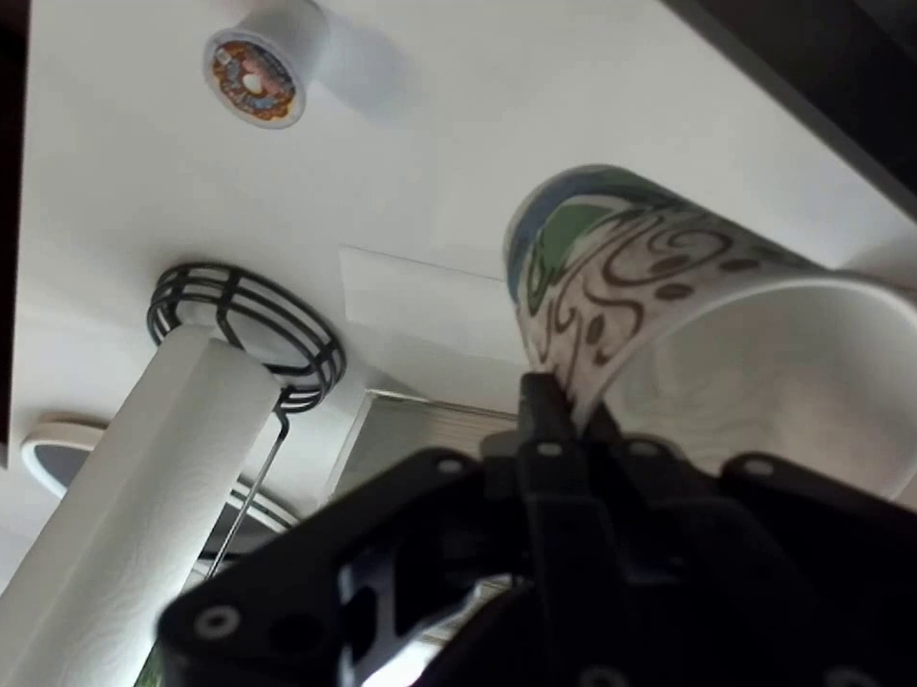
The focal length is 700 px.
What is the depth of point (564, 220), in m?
0.193
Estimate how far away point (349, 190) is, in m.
0.419
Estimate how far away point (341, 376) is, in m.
0.608
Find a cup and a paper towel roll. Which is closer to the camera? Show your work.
Cup: at (801, 389), depth ≈ 16.9 cm
Paper towel roll: at (67, 631), depth ≈ 42.6 cm
Depths: 16.9 < 42.6
Closer: cup
